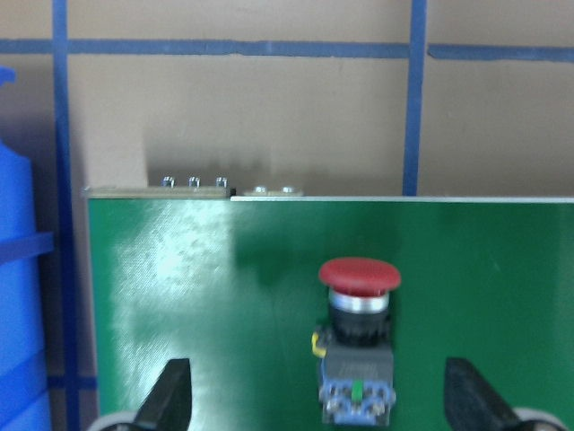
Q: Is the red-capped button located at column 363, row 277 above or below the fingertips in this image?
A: Above
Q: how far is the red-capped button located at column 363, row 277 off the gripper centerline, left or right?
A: Right 2.5 centimetres
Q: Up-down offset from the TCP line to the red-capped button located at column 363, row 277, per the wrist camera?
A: Up 2.0 centimetres
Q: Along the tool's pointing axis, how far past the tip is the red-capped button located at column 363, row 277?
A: 5.5 centimetres
